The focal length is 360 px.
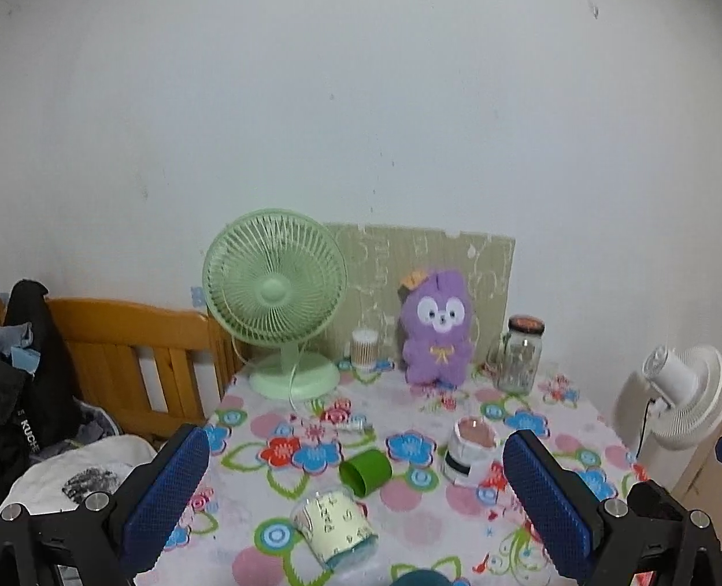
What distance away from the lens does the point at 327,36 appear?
1.907 feet

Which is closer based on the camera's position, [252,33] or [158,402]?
[252,33]

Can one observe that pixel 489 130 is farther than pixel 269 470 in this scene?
Yes

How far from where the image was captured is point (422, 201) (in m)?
0.681

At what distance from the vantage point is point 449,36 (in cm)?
57.9

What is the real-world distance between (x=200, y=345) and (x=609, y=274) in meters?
0.964

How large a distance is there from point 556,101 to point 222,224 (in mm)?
764

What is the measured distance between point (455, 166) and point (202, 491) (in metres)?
0.699

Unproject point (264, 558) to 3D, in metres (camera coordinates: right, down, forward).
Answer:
(-0.102, 0.277, 0.289)

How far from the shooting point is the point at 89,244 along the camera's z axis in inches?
26.82

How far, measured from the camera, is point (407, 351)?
0.672 meters

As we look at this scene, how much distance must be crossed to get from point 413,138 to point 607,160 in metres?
0.467

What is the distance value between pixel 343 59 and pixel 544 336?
745mm

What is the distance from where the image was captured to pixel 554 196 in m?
0.671

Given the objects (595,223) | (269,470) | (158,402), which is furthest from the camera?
(158,402)

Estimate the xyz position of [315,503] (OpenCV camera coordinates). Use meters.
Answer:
(-0.044, 0.206, 0.305)

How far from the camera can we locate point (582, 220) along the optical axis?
2.238 ft

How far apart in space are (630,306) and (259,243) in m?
0.882

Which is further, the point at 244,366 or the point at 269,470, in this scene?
the point at 244,366

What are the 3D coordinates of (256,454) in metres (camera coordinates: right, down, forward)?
(-0.149, 0.228, 0.455)

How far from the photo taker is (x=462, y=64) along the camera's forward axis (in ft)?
1.962

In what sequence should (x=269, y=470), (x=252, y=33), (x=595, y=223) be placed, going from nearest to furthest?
(x=269, y=470)
(x=252, y=33)
(x=595, y=223)

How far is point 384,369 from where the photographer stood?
728mm
